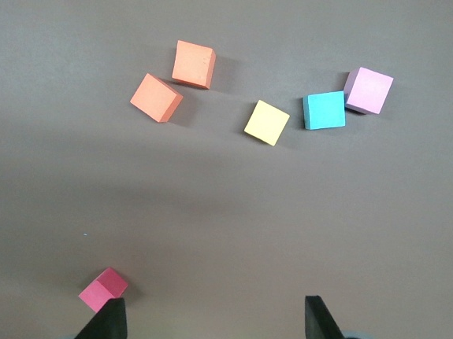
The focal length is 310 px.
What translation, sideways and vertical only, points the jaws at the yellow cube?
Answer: right by 6.4 centimetres, up by 12.7 centimetres
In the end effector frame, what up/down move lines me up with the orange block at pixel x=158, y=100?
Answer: up by 17.3 centimetres
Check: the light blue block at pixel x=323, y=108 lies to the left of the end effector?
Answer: no
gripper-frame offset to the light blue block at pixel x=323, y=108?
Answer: right by 16.3 centimetres, up by 15.8 centimetres, forward by 37.6 centimetres
